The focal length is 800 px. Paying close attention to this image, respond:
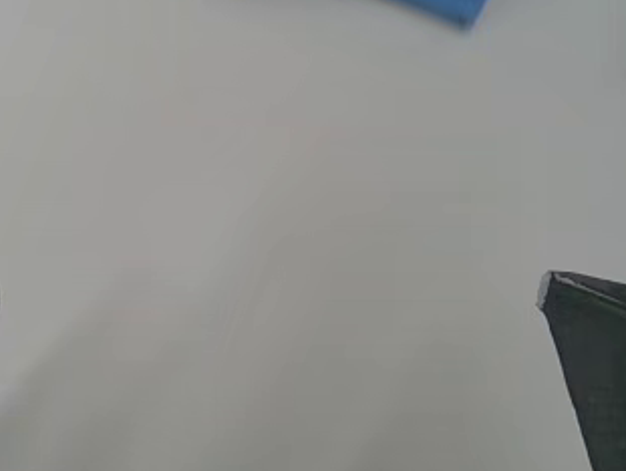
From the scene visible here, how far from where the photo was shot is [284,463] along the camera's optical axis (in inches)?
5.66

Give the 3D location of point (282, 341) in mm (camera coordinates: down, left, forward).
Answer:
(21, 7, 162)

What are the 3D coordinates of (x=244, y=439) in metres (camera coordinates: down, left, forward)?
(0.037, 0.013, 0.147)

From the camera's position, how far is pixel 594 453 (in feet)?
0.312

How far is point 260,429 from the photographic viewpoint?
148 millimetres

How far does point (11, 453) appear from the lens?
0.133m

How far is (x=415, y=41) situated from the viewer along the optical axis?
0.805ft

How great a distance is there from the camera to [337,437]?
0.147m

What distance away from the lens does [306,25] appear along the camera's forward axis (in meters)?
0.244

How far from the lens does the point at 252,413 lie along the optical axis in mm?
151

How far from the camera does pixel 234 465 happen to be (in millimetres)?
143

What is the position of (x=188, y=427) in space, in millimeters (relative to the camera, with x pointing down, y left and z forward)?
(36, 23, 147)
